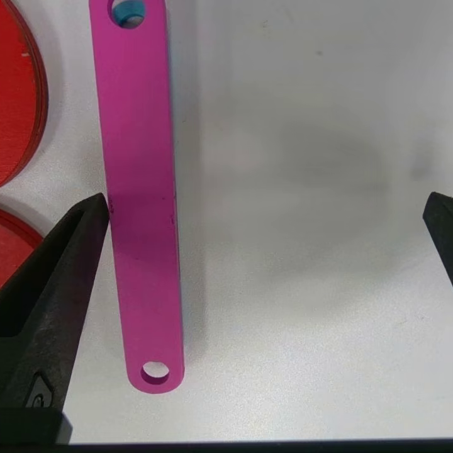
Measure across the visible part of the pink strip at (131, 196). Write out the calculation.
Real span: about 2.0 cm
Edge pixels: (107, 198), (175, 193)
Span in the image = sqrt((175 - 107)^2 + (198 - 193)^2) = 68 px
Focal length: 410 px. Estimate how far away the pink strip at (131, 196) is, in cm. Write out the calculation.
Depth = focal length * real span / span in the image = 410 * 2.0 / 68 = 12.1 cm
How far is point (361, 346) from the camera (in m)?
0.152
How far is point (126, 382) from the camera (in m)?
0.153
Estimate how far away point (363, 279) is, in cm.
14.4
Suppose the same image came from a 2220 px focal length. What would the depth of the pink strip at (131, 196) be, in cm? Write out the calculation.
Depth = focal length * real span / span in the image = 2220 * 2.0 / 68 = 65.3 cm
